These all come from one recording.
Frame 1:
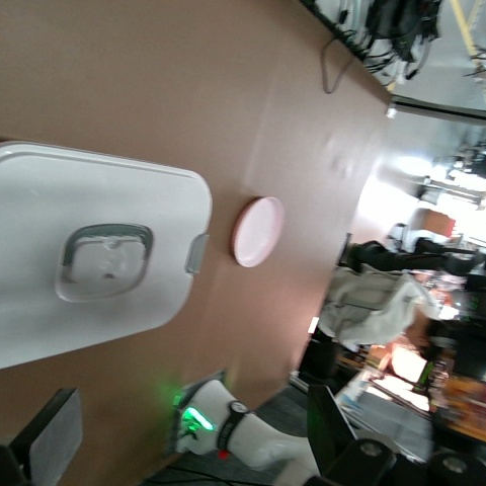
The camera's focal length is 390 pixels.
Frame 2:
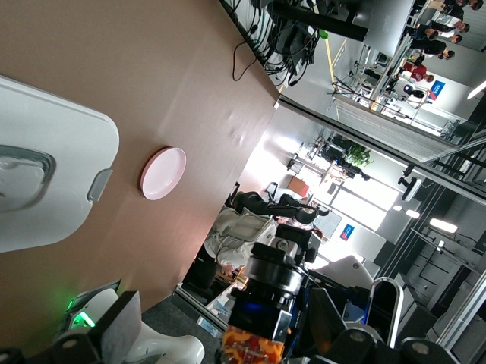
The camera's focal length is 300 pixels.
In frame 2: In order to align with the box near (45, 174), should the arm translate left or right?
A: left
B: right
A: left
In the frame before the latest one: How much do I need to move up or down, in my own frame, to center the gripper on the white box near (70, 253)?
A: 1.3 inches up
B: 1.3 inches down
A: 1.3 inches up
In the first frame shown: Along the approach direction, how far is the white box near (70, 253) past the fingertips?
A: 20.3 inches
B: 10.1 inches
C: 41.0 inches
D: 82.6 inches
B: 10.1 inches
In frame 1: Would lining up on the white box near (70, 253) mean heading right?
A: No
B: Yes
A: No
